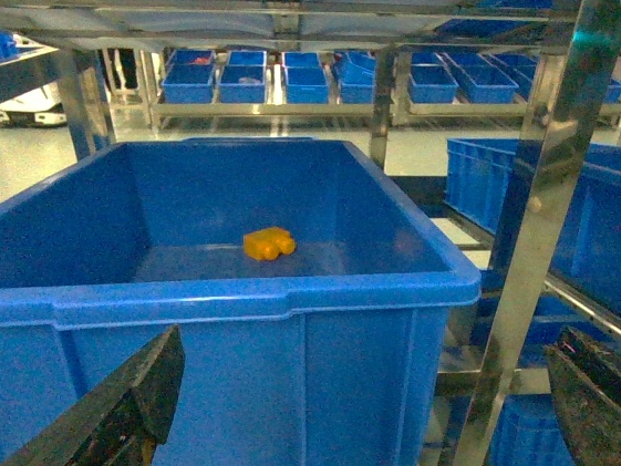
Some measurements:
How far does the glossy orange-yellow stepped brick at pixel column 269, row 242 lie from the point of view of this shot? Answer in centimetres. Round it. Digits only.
67

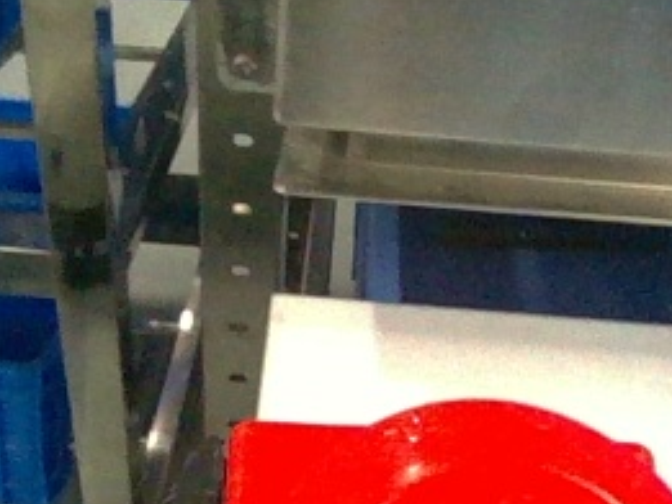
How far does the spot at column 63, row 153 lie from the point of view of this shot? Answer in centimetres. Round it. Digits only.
54

